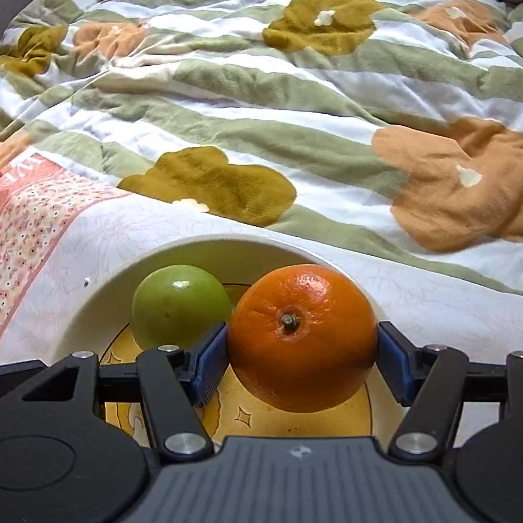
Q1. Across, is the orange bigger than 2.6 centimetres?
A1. Yes.

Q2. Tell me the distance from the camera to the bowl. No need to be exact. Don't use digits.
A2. Twenty-one centimetres.

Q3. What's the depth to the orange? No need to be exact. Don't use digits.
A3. Twelve centimetres.

